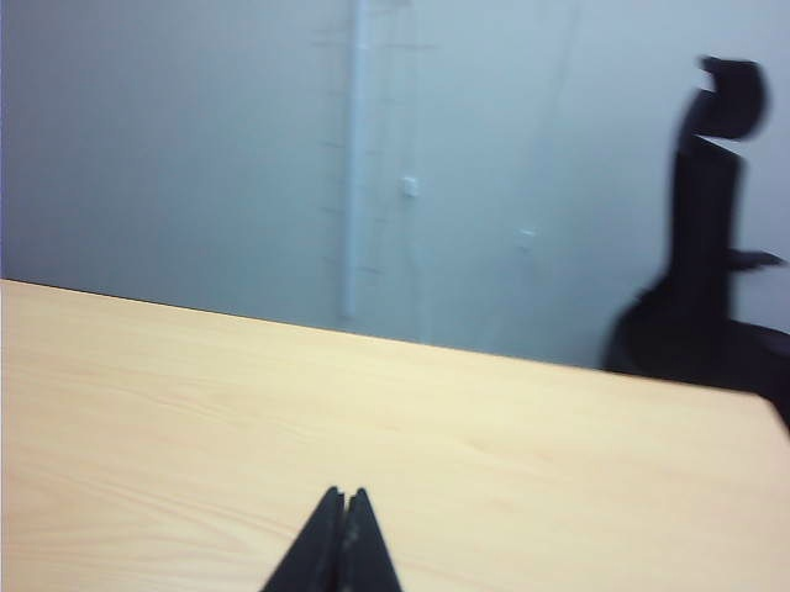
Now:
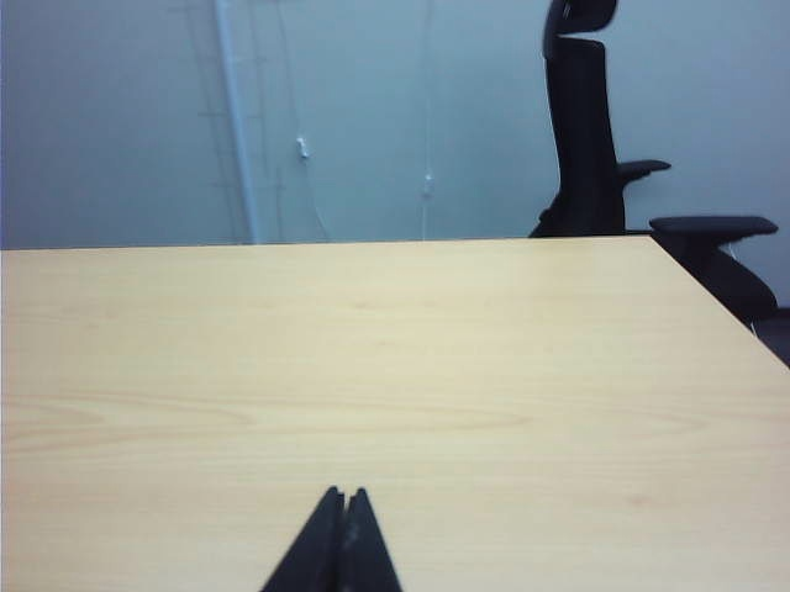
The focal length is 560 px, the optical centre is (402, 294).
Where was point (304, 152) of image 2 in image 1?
[412, 191]
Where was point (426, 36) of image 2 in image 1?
[551, 98]
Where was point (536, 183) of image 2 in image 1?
[638, 254]
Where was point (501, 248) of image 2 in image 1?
[616, 388]
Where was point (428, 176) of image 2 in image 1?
[528, 232]
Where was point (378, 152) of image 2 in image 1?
[482, 201]
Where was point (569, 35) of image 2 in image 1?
[705, 136]
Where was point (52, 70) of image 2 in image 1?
[195, 85]
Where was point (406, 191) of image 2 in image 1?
[504, 242]
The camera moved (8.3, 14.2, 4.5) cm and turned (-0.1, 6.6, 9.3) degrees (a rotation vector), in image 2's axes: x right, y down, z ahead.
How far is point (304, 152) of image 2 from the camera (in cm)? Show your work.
In image 1: (412, 191)
Lens distortion: small
Without the rotation = (412, 191) rotated by (0.1, -6.6, -9.3) degrees = (331, 194)
Shift in y = 194 - 152 = 42 px
Pixels from centre = 194 - 294 = -100 px
Depth = (focal length * move down - pixels from centre * move ahead) / shift = (560 * 14.2 - (-100) * 4.5) / 42 = (7952 - (-450)) / 42 = 8402 / 42 = 200.0 cm
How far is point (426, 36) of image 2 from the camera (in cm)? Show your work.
In image 1: (551, 98)
Lens distortion: small
Without the rotation = (551, 98) rotated by (0.1, -6.6, -9.3) degrees = (451, 85)
Shift in y = 85 - 36 = 49 px
Pixels from centre = 85 - 294 = -209 px
Depth = (focal length * move down - pixels from centre * move ahead) / shift = (560 * 14.2 - (-209) * 4.5) / 49 = (7952 - (-940.5)) / 49 = 8892.5 / 49 = 181.5 cm
